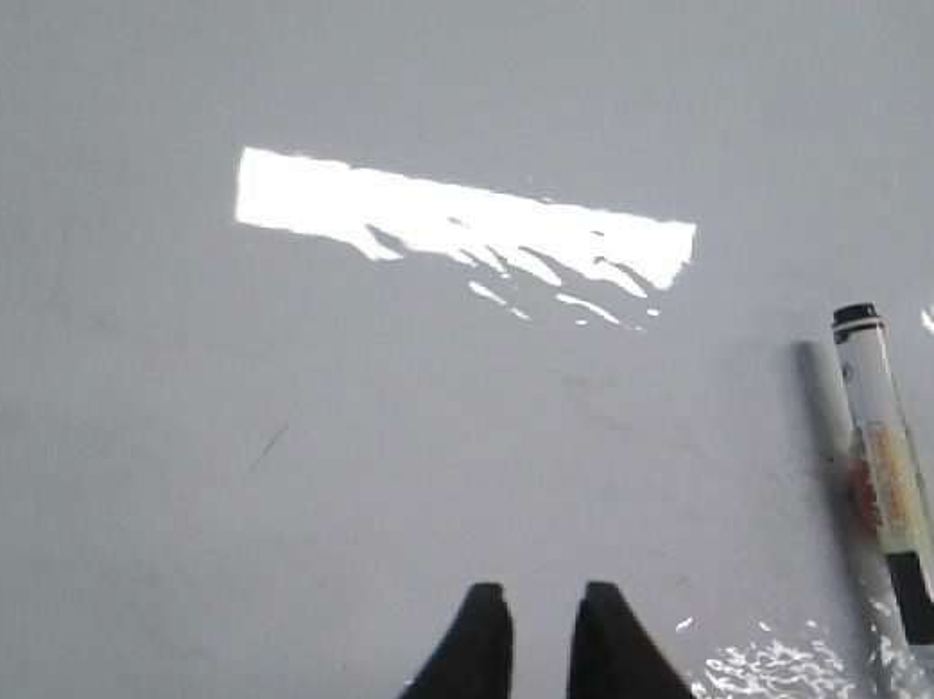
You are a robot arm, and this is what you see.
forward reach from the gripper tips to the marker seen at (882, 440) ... 6.3in
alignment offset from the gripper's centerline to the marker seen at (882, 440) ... 4.3in to the right, then 1.6in down
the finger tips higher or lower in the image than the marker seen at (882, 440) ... lower
